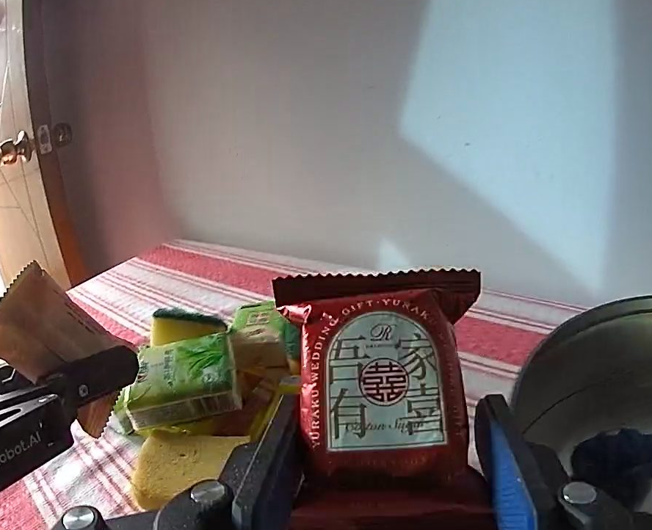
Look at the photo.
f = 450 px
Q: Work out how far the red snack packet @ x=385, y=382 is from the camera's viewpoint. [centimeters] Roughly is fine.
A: 10
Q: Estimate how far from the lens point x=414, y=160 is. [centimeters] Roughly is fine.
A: 43
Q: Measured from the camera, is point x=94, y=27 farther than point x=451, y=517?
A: Yep
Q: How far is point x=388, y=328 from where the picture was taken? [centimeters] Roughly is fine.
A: 11
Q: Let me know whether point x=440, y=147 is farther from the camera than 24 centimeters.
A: Yep
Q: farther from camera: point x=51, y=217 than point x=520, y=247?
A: Yep
